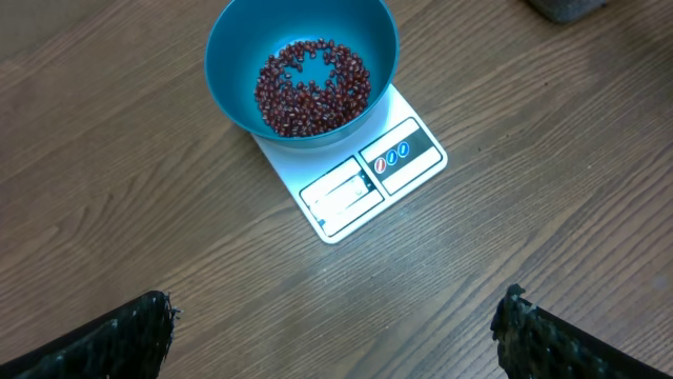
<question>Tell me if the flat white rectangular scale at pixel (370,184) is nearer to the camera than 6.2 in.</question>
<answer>No</answer>
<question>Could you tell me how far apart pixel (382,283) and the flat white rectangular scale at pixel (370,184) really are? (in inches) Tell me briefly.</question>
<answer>roughly 3.9 in</answer>
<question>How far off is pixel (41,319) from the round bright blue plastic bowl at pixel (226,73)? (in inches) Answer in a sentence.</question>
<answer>That's roughly 12.9 in.</answer>
